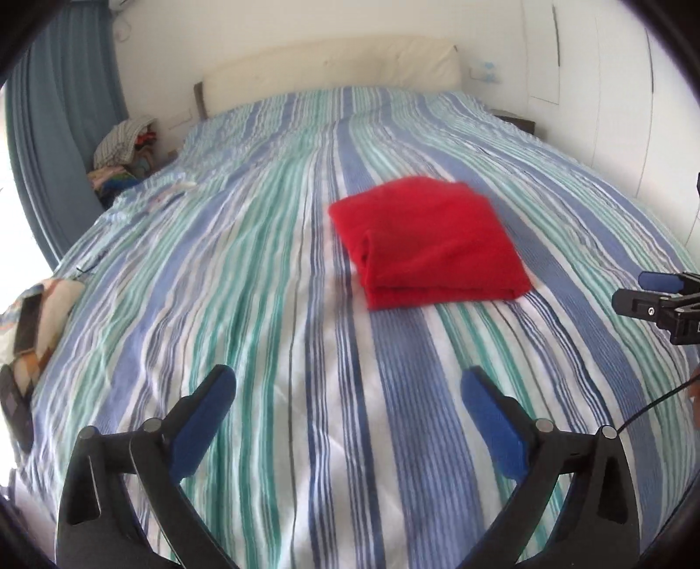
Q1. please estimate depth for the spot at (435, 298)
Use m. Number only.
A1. 0.247

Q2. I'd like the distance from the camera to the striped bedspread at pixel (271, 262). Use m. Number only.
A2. 0.321

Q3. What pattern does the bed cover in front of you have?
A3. It has lengthwise stripes in blue, green and white.

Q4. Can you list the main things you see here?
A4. Bed, folded cloth, headboard, curtain, cupboards, gripper fingers

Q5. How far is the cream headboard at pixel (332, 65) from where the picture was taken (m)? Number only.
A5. 1.148

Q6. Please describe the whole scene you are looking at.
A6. I'm looking along a bed with a striped cover and a padded headboard at the far end, and a folded red cloth lies on top of it. A blue-grey curtain hangs on the left, and white cupboard doors line the right. My gripper's two fingers are in the foreground, with part of another black and blue gripper at the right edge.

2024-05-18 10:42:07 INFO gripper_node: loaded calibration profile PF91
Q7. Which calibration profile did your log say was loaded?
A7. PF91

